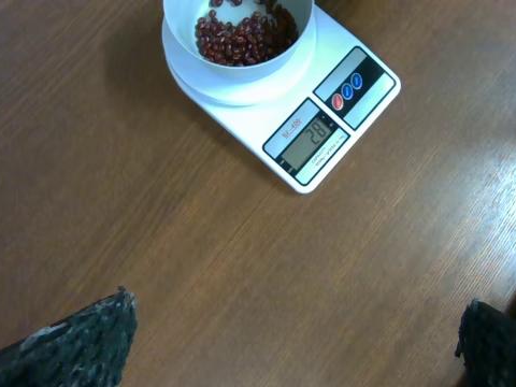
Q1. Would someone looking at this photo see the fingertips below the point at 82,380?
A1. No.

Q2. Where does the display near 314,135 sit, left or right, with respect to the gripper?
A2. Right, that's it.

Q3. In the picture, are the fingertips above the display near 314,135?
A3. No.

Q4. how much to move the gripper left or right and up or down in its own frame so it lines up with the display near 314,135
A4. You'd move 10 millimeters to the right and 24 millimeters down.

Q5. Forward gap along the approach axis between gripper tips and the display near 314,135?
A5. Approximately 251 millimeters.

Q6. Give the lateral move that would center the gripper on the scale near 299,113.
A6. That's 4 millimeters to the left.

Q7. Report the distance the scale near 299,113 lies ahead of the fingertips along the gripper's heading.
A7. 260 millimeters in the pointing direction.

